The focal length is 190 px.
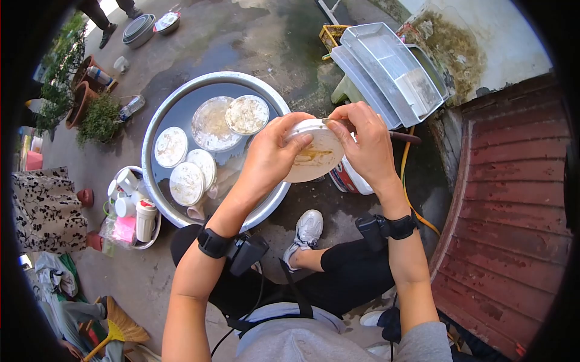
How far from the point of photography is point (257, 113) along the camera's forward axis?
577 millimetres

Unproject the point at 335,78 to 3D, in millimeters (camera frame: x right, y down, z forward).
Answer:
(182, -482, 713)

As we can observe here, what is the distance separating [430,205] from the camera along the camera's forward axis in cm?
79.8

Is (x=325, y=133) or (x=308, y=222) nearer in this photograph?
(x=325, y=133)

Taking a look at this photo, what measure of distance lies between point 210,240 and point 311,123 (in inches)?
8.35

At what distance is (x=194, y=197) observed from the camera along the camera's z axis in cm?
55.2

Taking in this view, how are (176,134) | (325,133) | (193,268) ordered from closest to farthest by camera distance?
(193,268)
(325,133)
(176,134)

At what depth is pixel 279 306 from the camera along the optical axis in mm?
386

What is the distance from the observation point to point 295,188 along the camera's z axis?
2.326 ft

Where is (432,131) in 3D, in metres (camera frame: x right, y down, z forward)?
(0.739, -0.298, 0.763)

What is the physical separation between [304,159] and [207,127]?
0.417 metres

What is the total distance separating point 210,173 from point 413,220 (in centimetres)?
56.2

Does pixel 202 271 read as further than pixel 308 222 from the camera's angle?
No

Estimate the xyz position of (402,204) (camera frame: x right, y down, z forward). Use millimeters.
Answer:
(159, 26, 239)

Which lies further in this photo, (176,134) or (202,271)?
(176,134)

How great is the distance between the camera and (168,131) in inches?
20.56

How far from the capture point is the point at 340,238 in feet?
2.412

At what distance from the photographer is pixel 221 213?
212mm

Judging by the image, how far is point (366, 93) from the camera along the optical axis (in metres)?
0.422

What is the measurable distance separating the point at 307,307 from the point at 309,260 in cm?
15.3

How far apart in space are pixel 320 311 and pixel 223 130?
2.016 feet

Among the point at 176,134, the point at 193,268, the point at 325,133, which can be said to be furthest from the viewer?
the point at 176,134

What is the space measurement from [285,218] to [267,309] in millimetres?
375
